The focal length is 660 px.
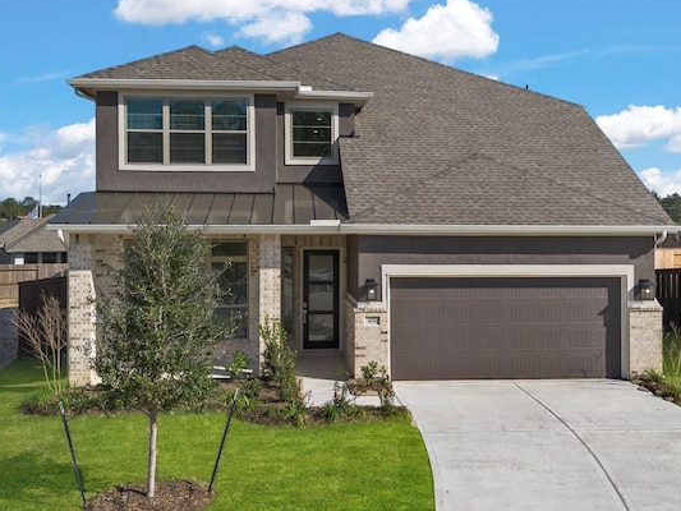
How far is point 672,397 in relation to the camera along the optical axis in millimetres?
10413

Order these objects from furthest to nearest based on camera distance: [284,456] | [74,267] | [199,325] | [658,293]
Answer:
[658,293] > [74,267] > [284,456] > [199,325]

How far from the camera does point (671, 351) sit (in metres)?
14.1

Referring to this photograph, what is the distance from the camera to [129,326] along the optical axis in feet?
21.3

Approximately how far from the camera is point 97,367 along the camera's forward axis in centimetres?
655

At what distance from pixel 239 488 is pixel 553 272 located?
23.8ft

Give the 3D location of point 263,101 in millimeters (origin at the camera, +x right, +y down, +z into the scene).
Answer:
(-1534, -3084, 13117)

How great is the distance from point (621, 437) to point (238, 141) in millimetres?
8802

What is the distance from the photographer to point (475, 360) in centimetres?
1193

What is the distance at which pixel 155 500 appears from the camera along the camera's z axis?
6751mm

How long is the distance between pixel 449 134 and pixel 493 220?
403 centimetres

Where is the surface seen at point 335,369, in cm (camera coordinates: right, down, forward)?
(-10, 223, 1282)

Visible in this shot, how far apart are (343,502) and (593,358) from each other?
7.09m

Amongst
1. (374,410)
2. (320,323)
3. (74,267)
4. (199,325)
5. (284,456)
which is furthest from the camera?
(320,323)

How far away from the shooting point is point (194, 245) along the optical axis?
6.86 metres

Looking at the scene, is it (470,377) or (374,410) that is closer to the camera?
(374,410)

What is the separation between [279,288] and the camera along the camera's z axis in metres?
12.0

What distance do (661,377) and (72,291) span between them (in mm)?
10468

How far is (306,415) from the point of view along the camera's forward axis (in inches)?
371

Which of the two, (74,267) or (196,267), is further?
(74,267)

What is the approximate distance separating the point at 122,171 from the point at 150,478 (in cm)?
797

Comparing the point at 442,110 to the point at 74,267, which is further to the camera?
the point at 442,110

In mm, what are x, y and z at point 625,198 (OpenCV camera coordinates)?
(5685, -1136, 12929)
